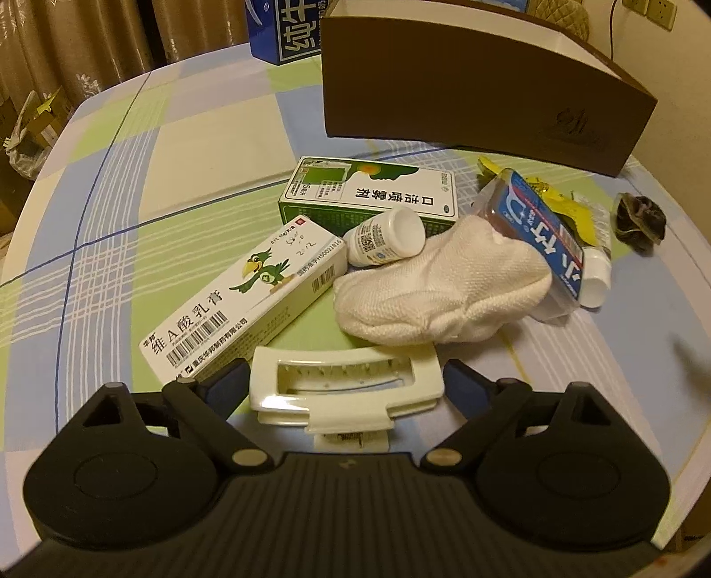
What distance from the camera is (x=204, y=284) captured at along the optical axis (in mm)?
205

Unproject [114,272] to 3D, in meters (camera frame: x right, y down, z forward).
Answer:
(-0.180, -0.008, 0.210)

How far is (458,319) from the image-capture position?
13.0 cm

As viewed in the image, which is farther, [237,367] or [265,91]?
[265,91]

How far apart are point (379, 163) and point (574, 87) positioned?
7.99 inches

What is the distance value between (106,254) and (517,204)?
29.9 centimetres

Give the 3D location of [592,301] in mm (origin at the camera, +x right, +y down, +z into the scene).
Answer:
(165, 13, 179)

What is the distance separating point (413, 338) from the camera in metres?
0.13

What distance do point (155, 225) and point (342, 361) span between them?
0.20 metres

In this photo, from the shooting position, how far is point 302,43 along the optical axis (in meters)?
0.40

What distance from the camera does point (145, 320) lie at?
0.19m

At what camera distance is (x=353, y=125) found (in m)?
0.28

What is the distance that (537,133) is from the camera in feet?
0.85

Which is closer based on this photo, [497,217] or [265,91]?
[497,217]

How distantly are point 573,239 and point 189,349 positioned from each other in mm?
236

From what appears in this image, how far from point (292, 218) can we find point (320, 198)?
0.083ft

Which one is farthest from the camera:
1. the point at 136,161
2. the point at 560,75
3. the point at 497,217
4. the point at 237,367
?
the point at 136,161

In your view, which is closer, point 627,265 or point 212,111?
point 627,265

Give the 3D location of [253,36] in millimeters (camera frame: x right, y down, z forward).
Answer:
(-149, -389, 403)

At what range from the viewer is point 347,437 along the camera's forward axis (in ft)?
0.46

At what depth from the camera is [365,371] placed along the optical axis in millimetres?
150

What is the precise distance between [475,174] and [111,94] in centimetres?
61.5

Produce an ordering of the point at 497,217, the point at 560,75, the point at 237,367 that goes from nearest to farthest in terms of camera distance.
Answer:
the point at 237,367 < the point at 497,217 < the point at 560,75
